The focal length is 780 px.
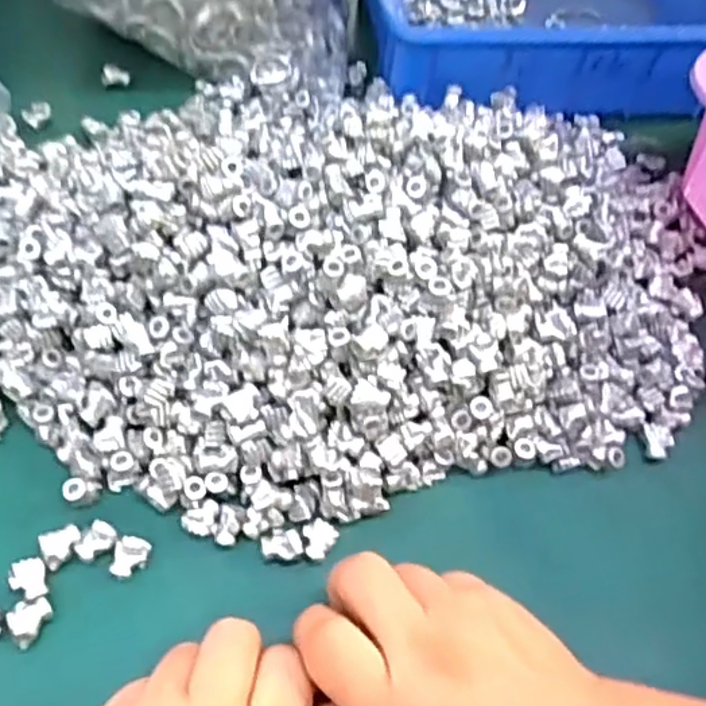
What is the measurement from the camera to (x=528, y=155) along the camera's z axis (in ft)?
1.327

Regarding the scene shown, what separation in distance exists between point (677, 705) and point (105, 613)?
221 mm

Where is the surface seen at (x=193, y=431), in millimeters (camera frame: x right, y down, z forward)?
(-71, 35, 345)

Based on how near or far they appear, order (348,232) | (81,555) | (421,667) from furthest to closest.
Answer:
(348,232) > (81,555) > (421,667)

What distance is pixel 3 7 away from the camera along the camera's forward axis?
519 mm

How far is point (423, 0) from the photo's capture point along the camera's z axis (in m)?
0.546

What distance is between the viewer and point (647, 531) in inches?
14.59

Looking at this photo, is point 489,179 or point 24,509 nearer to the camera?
point 24,509

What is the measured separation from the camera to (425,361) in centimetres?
34.7

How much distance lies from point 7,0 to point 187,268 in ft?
1.027

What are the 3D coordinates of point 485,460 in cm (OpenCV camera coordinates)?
(6.2, 4.9, 36.8)

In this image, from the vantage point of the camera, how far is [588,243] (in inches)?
15.28

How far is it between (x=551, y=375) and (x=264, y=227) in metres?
0.152

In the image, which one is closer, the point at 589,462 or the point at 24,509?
the point at 24,509

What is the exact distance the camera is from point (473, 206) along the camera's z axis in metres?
0.370

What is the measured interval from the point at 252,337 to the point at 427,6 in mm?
328

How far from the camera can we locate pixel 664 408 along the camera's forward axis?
1.285ft

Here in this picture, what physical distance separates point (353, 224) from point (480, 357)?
8.5 cm

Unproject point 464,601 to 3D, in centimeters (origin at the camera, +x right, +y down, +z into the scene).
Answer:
(4.1, 9.3, 29.8)

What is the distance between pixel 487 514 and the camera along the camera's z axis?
368 mm

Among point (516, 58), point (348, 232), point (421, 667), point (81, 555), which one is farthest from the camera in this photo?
point (516, 58)

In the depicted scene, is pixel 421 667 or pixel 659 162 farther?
pixel 659 162

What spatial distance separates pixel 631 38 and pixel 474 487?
0.282 meters
